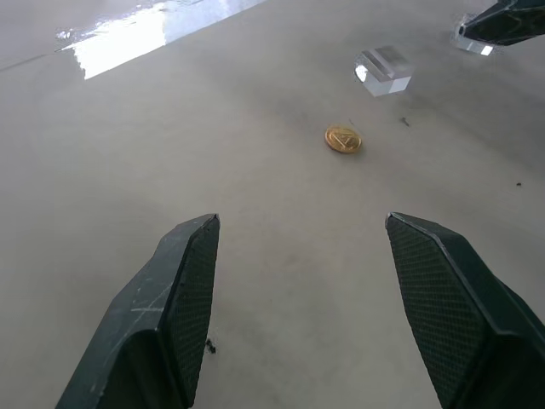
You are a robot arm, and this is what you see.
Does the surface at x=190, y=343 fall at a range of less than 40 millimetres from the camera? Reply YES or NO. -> NO
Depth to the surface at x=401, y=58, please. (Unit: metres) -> 0.268 metres
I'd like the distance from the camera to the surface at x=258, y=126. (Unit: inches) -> 8.4 inches
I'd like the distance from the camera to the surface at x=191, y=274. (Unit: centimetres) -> 7.0 centimetres
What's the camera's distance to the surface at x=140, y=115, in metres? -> 0.209 metres
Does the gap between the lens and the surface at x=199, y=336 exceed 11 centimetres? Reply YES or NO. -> NO
